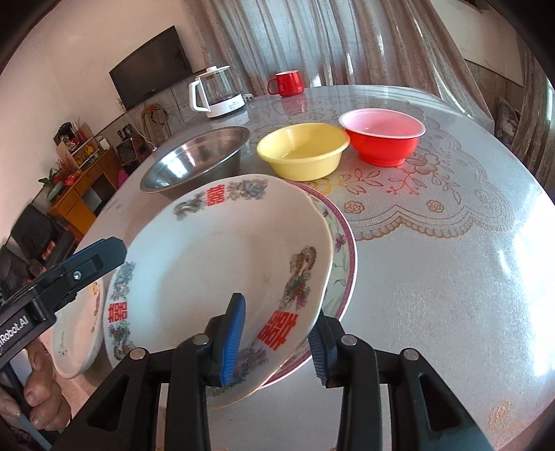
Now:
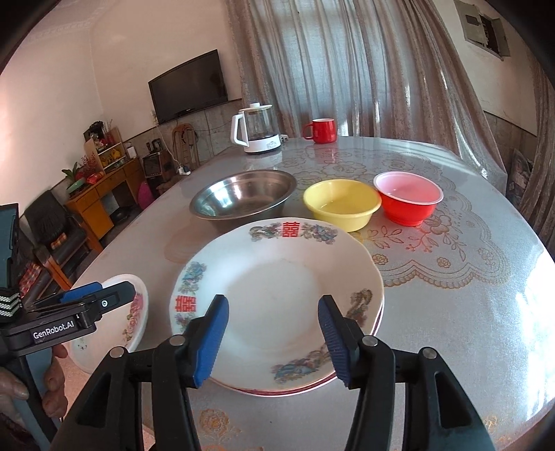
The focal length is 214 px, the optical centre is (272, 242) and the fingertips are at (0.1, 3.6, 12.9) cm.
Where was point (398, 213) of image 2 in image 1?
[373, 153]
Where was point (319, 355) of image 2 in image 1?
[265, 342]
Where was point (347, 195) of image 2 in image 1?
[311, 140]
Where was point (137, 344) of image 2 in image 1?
[96, 354]
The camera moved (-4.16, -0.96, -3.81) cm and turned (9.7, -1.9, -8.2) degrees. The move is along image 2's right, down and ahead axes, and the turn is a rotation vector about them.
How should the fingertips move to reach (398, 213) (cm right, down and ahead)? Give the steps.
In image 1: (373, 153)
Lens distortion: too large to triangulate
Depth ≈ 26.7 cm
Right of the camera ≈ 18.0 cm
Down from the camera ≈ -4.1 cm
From the fingertips = (right, down, depth) - fingertips = (18.0, -4.1, 26.7) - (0.1, 3.6, 12.9) = (17.9, -7.7, 13.8) cm
Between the fingers? no
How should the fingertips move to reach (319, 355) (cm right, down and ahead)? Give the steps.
In image 1: (265, 342)
Lens distortion: too large to triangulate
Depth ≈ 13.4 cm
Right of the camera ≈ 3.4 cm
Down from the camera ≈ 8.0 cm
From the fingertips = (right, down, depth) - fingertips = (3.4, 8.0, 13.4) - (0.1, 3.6, 12.9) = (3.3, 4.4, 0.5) cm
Between the fingers? no
